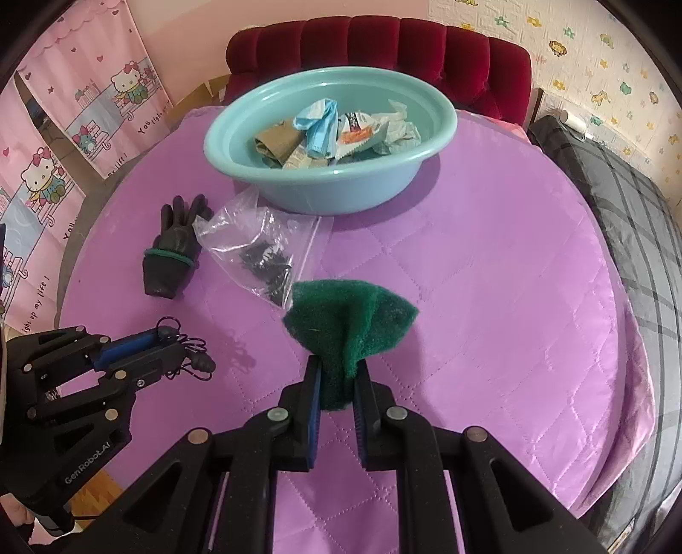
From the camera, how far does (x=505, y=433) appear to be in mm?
161

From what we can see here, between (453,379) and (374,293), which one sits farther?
(453,379)

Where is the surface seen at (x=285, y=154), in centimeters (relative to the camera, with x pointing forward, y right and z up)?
(28.3, -6.2, 17.2)

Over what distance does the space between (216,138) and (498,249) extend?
0.318 metres

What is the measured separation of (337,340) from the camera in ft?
0.355

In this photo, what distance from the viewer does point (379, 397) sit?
0.296 ft

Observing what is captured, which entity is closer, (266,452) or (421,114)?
(266,452)

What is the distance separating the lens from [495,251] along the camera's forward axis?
0.748ft

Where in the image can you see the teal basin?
(332,187)

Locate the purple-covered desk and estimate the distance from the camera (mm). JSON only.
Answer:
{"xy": [491, 298], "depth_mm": 210}

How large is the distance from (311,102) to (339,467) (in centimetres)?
43.6

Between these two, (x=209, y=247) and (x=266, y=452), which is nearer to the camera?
(x=266, y=452)

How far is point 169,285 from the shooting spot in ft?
0.749

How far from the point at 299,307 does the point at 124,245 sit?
1.156 feet

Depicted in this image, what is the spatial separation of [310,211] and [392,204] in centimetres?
9.1

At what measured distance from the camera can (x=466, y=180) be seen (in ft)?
0.890

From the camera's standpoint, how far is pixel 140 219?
1.011 feet

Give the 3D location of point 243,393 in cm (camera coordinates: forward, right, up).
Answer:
(20.7, -8.1, -8.6)

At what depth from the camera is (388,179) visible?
0.212 m
